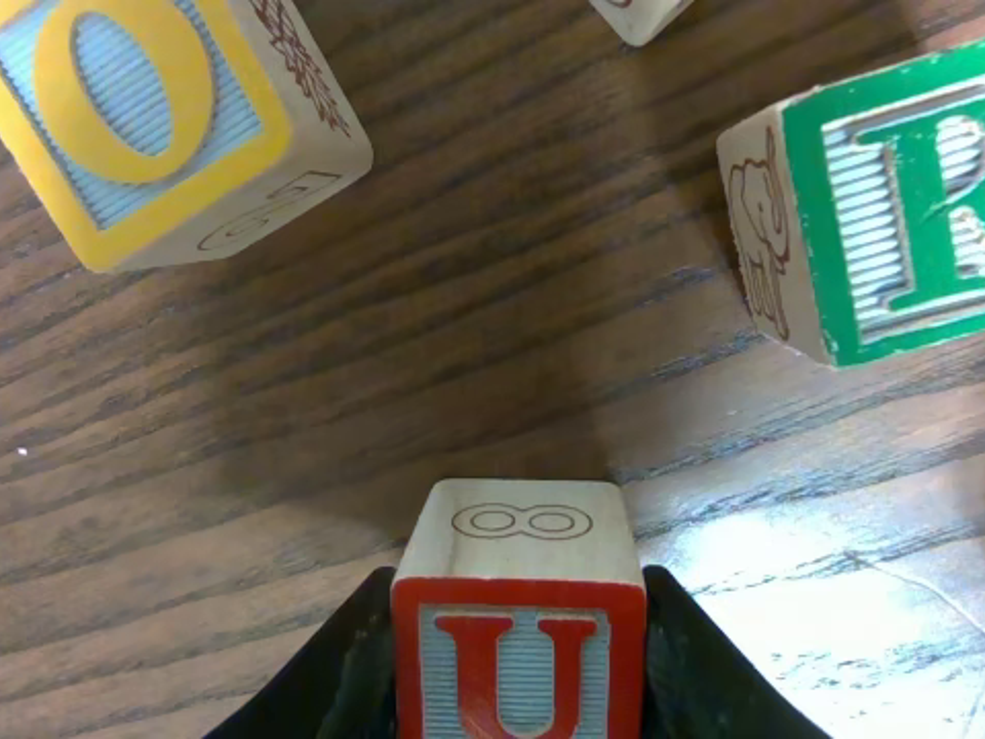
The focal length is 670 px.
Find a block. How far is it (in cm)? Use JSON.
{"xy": [924, 183], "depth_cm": 6.4}
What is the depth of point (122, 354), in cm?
10.7
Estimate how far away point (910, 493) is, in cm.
10.1
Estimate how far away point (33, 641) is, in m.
0.122
